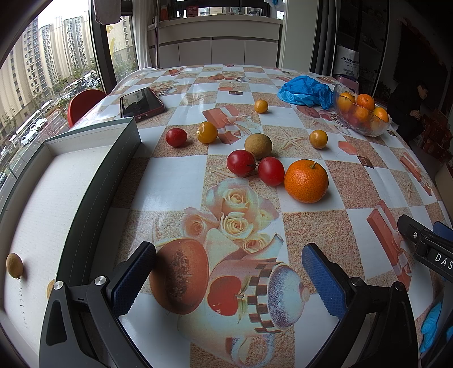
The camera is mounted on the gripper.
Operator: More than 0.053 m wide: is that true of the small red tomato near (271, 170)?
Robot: No
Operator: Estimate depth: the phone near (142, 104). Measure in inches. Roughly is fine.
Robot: 10 in
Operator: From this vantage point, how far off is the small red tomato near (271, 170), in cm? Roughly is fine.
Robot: 14 cm
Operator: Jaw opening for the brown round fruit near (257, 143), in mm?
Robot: 27 mm
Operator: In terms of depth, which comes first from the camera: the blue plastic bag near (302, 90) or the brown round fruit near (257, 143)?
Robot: The brown round fruit
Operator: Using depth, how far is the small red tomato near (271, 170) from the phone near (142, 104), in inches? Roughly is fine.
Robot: 11 in
